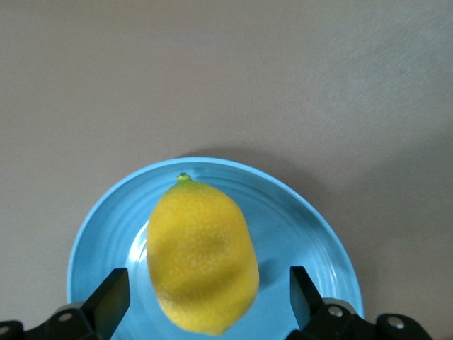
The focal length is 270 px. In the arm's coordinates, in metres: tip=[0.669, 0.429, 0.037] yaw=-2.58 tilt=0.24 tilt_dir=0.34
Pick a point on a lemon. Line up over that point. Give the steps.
Lemon: pixel (202, 256)
Where the gripper would land: (210, 270)
Offset right in the image ≈ 0.006 m, after correcting for the viewing angle (in raw pixels, the point is left of the landing spot)
Offset up in the image ≈ 0.021 m
Image right, in the arm's axes = (cos(yaw), sin(yaw)) = (cos(-2.58), sin(-2.58)) = (-0.846, -0.533)
Image up, in the arm's axes = (-sin(yaw), cos(yaw)) = (0.533, -0.846)
Move = offset right × image right + offset up × image up = 0.006 × (-0.846, -0.533) + 0.021 × (0.533, -0.846) = (0.006, -0.021) m
Goal = tip + move = (0.669, 0.429) + (0.006, -0.021) = (0.675, 0.408) m
Distance to move = √(0.006² + (-0.021)²) = 0.022 m
Lined up before moving (within 0.02 m)? 0.022 ≥ 0.02, so no
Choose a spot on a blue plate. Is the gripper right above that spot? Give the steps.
Blue plate: pixel (100, 241)
Where the gripper would land: (210, 270)
Offset right in the image ≈ -0.085 m
Offset up in the image ≈ 0.010 m
Image right, in the arm's axes = (cos(yaw), sin(yaw)) = (cos(-2.58), sin(-2.58)) = (-0.846, -0.533)
Image up, in the arm's axes = (-sin(yaw), cos(yaw)) = (0.533, -0.846)
Move = offset right × image right + offset up × image up = -0.085 × (-0.846, -0.533) + 0.010 × (0.533, -0.846) = (0.077, 0.037) m
Goal = tip + move = (0.669, 0.429) + (0.077, 0.037) = (0.746, 0.466) m
Distance to move = √(0.077² + 0.037²) = 0.085 m
Lined up (within 0.02 m)? 0.085 ≥ 0.02, so no
